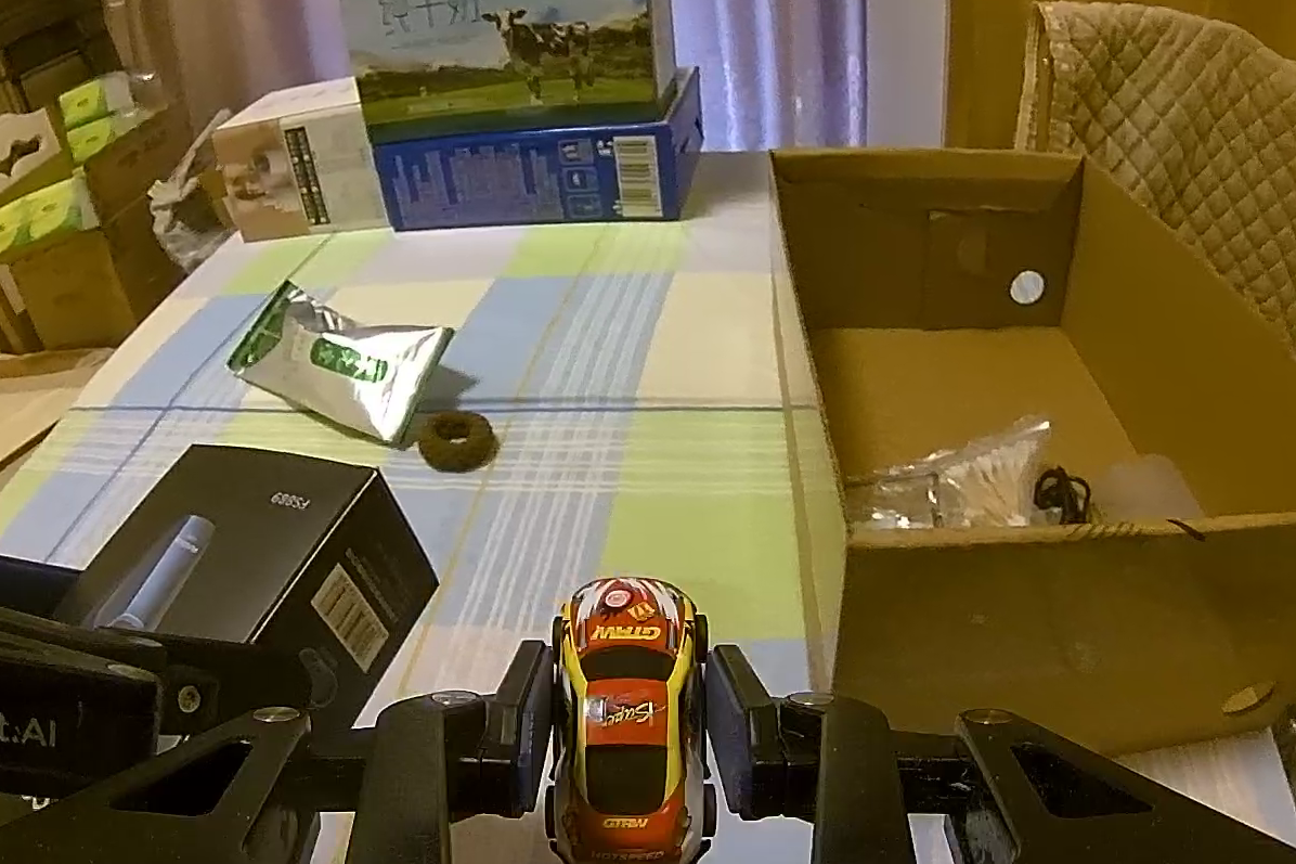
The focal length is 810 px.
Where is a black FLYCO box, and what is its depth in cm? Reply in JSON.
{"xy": [290, 553], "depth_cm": 17.0}
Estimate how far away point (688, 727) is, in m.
0.13
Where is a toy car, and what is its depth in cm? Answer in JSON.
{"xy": [627, 798], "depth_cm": 11.8}
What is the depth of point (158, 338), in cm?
63.6
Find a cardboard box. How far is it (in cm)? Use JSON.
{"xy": [519, 15], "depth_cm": 58.6}
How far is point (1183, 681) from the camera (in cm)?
23.2
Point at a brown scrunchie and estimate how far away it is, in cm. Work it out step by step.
Position in the image: (458, 440)
Endpoints: (417, 441), (495, 441)
Apparent size = 495 − 417 = 78 px
True size ≈ 4.6 cm
Depth = focal length × true size ÷ apparent size = 810 × 4.6 ÷ 78 = 47.8 cm
